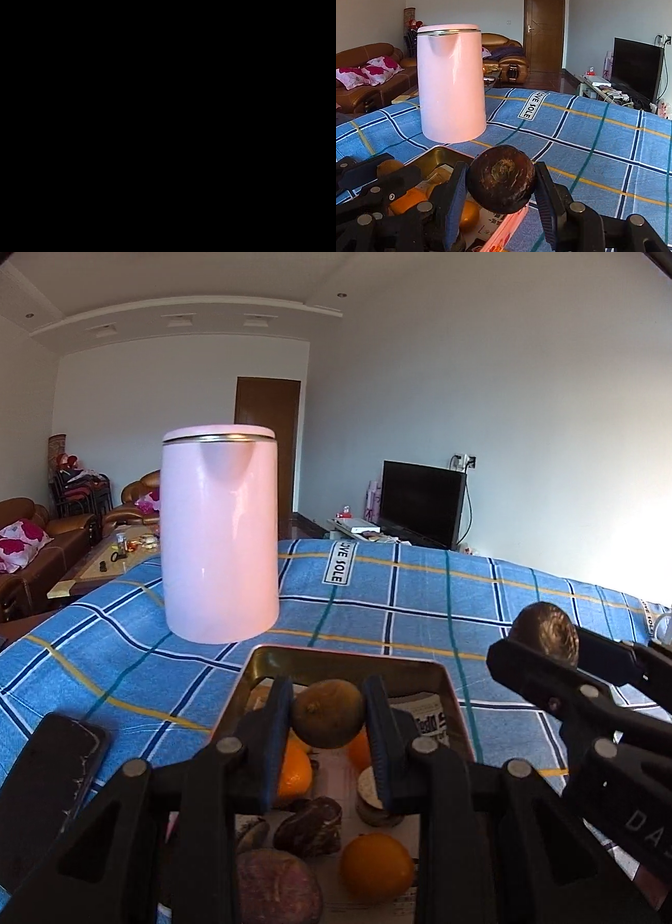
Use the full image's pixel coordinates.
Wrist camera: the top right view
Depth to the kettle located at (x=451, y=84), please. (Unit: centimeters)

about 34.6 centimeters

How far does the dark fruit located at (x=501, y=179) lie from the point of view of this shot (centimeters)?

about 10.3 centimeters

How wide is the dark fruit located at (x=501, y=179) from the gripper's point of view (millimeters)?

about 36 millimeters

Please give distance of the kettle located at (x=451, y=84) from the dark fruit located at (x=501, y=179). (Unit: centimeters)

about 27.1 centimeters

